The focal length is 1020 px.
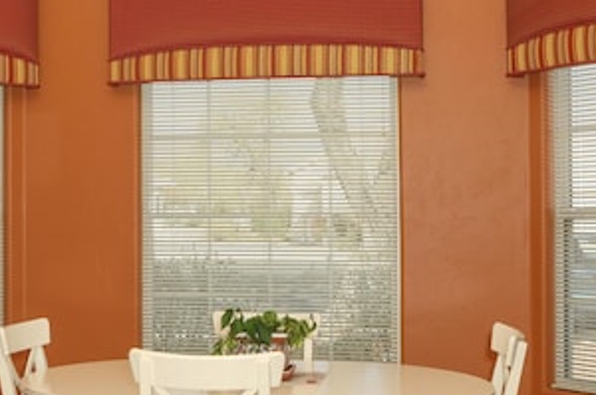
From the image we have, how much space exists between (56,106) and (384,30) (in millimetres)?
1594

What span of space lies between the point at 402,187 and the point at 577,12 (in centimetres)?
106

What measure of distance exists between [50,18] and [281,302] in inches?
69.5

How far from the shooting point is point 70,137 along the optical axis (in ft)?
15.9

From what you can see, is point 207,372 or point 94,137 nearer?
point 207,372

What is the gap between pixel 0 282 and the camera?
15.7ft

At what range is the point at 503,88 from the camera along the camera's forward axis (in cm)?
465

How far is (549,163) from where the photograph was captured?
4592mm

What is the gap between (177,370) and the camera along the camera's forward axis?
9.03 feet

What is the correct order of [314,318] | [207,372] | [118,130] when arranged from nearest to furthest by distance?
[207,372]
[314,318]
[118,130]

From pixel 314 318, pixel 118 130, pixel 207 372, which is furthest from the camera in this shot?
pixel 118 130

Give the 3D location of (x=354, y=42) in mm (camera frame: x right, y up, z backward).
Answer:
(250, 695, -4617)

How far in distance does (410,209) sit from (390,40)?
2.51 ft

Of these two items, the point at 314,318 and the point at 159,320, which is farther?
the point at 159,320

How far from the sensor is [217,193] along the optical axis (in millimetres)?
4833

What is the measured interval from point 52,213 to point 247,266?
976 mm

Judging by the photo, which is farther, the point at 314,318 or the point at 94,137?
the point at 94,137

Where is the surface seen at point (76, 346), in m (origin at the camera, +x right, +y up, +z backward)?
(-1.06, -0.72, -4.81)

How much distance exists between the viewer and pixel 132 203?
4.81 meters

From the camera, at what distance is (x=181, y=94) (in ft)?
15.9

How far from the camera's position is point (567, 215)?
4.54 metres

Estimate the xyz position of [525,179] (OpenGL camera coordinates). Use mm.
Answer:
(1002, 78, -4622)

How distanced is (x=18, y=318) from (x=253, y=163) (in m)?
1.35
